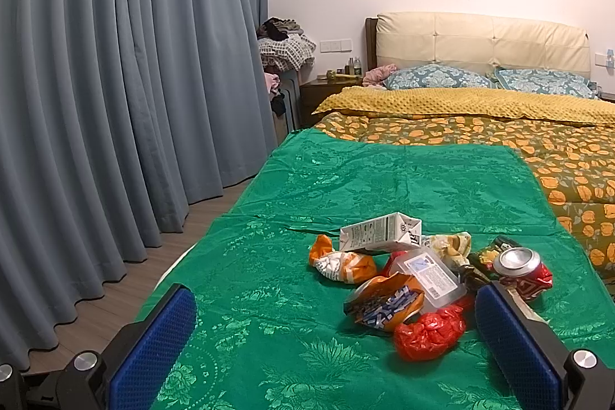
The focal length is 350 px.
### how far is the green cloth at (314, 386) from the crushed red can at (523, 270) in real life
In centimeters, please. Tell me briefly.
They're about 28.7 centimetres apart.

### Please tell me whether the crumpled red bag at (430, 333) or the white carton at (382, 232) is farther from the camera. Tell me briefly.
The more distant is the white carton.

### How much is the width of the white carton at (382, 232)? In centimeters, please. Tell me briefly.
roughly 4.8 centimetres

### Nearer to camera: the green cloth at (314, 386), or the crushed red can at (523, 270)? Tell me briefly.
I'd say the green cloth.

